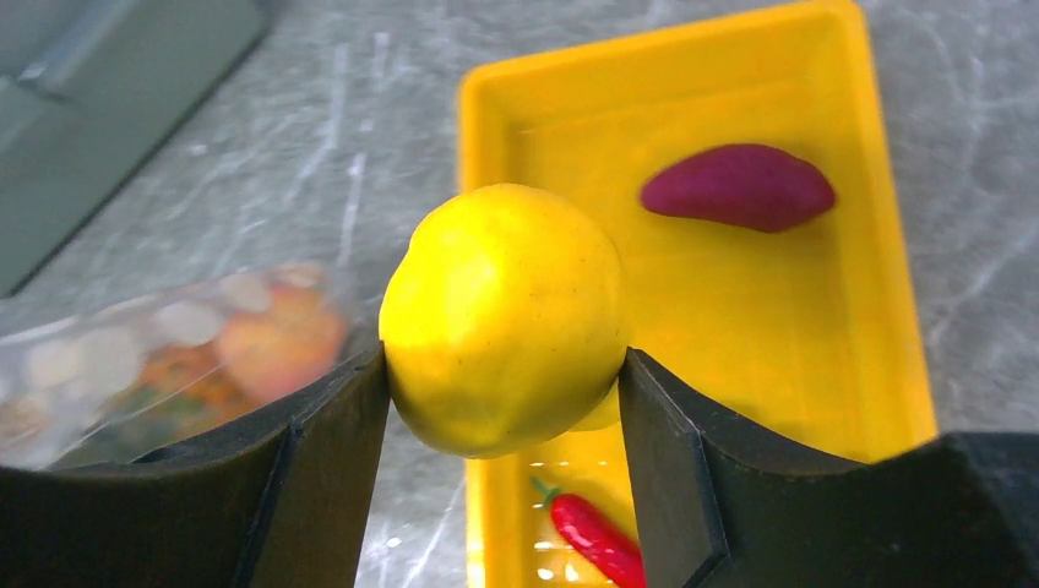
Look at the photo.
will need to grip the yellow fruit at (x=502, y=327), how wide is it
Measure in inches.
Around 2.3 in.
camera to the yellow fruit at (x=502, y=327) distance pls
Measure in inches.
Around 4.5 in.
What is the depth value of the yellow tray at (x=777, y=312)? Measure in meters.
Around 0.340 m.
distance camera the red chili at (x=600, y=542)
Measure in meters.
Around 0.319 m.
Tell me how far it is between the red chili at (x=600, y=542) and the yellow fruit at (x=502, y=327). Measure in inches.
Around 10.0 in.
